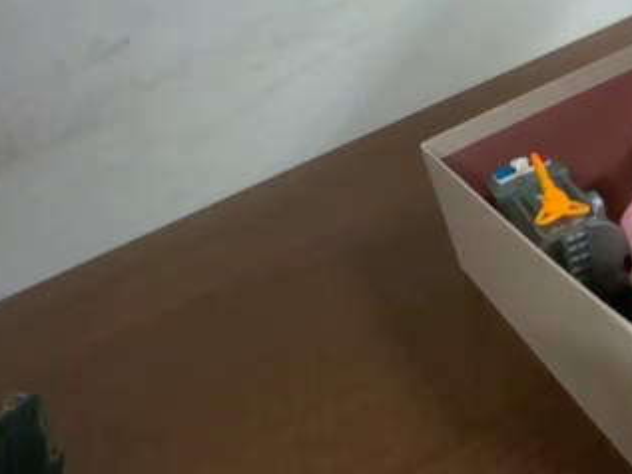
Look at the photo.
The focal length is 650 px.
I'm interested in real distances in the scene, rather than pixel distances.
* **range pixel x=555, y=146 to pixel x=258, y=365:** 8.9 inches
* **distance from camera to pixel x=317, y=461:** 12.9 inches
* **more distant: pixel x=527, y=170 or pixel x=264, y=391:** pixel x=264, y=391
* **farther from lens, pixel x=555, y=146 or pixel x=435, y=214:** pixel x=435, y=214
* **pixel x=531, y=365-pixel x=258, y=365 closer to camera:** pixel x=531, y=365
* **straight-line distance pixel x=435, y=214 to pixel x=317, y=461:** 8.3 inches
